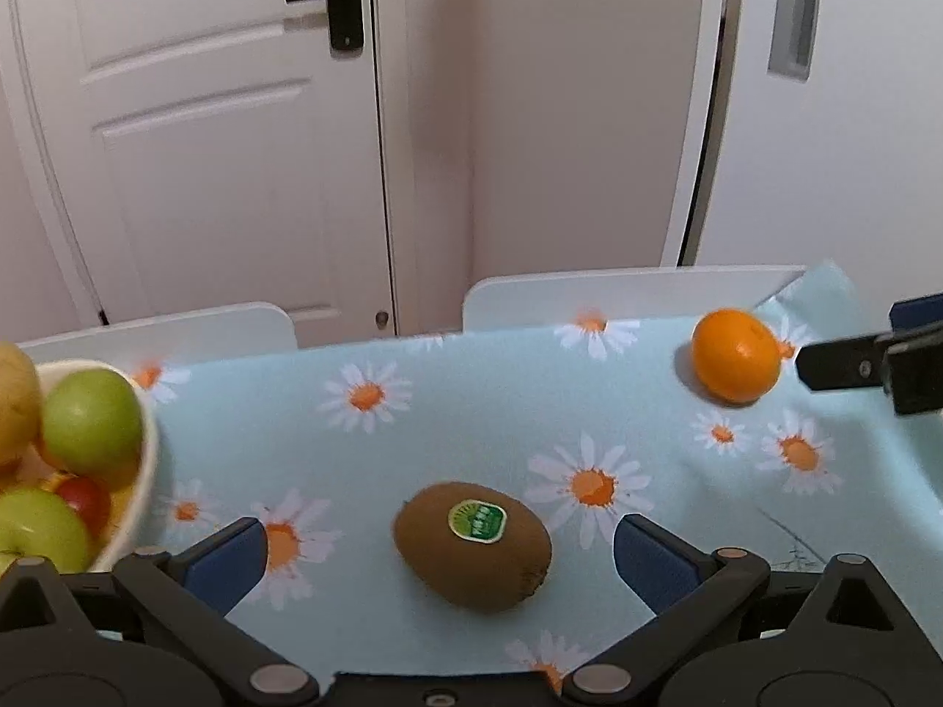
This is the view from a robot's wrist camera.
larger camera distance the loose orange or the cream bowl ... the loose orange
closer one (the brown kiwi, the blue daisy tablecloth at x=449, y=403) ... the brown kiwi
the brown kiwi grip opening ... 62 millimetres
